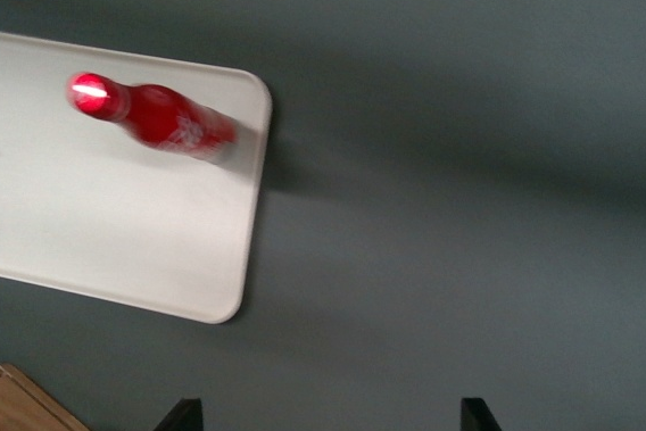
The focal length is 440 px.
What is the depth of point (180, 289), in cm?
47.8
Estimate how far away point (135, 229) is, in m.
0.48
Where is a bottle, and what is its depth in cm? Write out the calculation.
Position in the image: (156, 114)
Edges: (138, 140), (164, 87)
Size in pixels = sqrt((164 - 138)**2 + (140 - 87)**2) = 59 px
True size ~ 4.5 cm
Depth = focal length * true size / size in pixels = 440 * 4.5 / 59 = 33.6 cm
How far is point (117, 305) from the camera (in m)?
0.49
